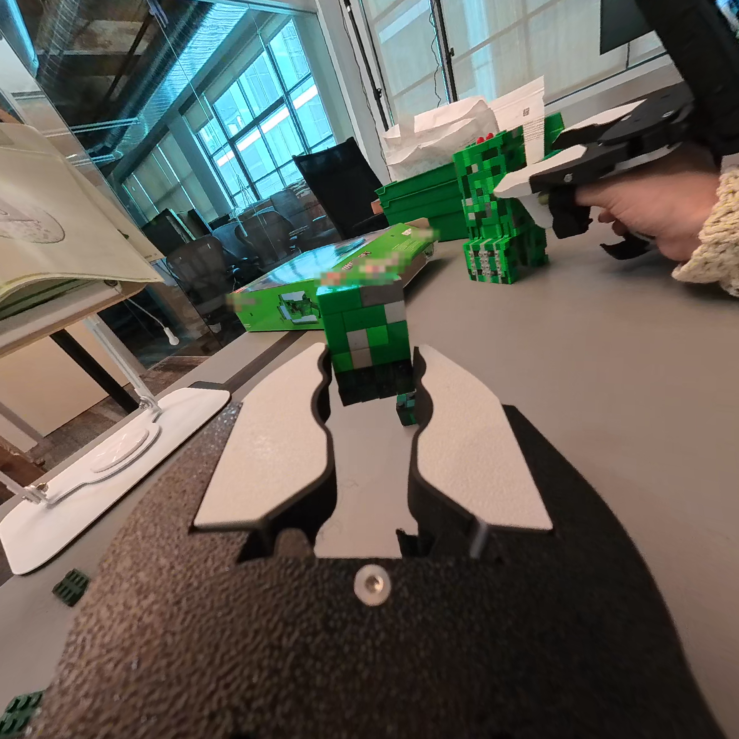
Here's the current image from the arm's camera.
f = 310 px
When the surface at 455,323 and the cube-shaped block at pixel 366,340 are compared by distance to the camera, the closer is the cube-shaped block at pixel 366,340.
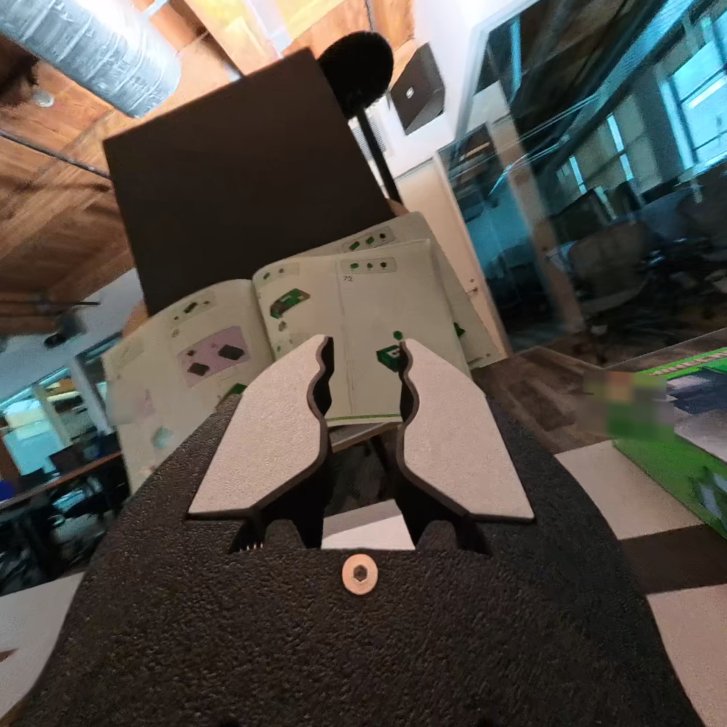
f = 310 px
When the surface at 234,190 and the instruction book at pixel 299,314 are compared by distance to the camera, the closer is the instruction book at pixel 299,314.
